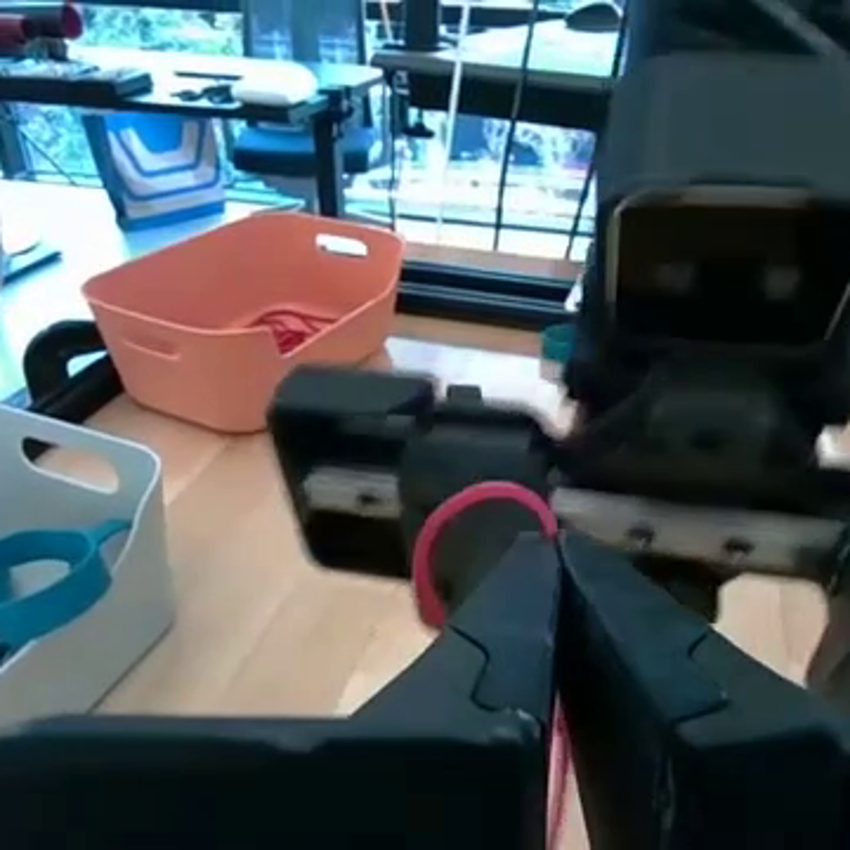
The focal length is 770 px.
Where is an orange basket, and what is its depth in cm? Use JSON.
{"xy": [263, 296], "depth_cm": 61.8}
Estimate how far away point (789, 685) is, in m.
0.065
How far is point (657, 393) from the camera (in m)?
0.155
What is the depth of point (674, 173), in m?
0.127
